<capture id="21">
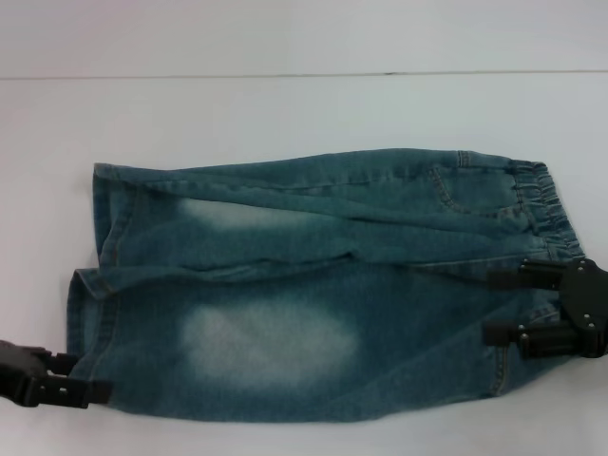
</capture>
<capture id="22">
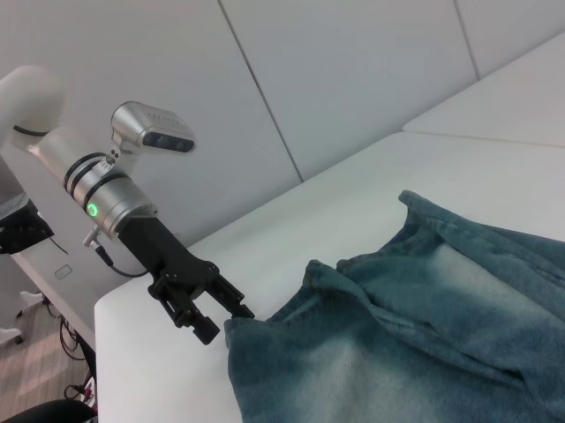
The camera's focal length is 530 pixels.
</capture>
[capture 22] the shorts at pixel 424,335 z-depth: 42cm
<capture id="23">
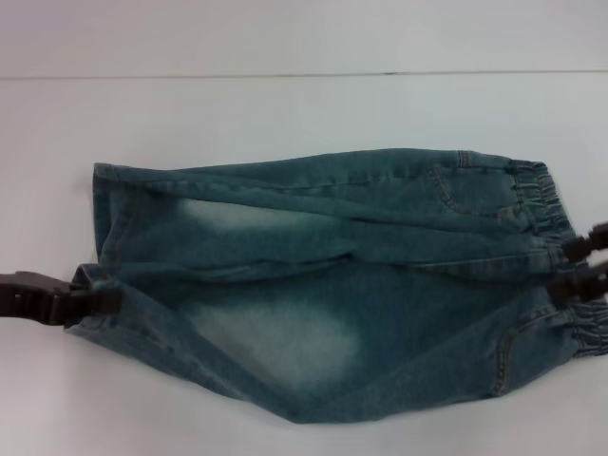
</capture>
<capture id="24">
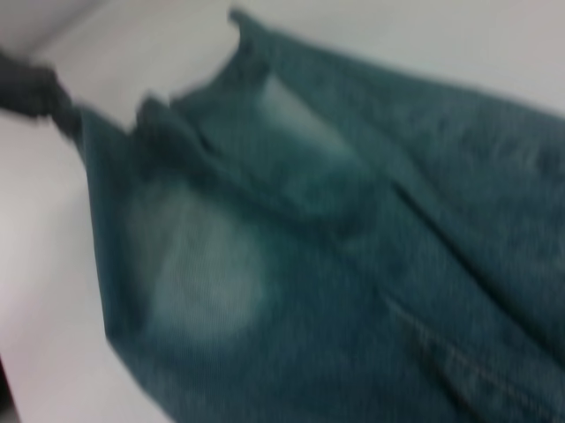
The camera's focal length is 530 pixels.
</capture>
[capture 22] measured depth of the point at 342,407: 40cm
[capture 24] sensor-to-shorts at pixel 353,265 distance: 35cm
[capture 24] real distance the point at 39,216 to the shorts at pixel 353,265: 35cm
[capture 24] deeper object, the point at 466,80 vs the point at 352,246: the point at 466,80
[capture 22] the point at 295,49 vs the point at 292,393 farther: the point at 295,49
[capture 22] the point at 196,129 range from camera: 86cm
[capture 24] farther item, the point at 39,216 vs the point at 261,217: the point at 39,216
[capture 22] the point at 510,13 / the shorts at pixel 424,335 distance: 80cm
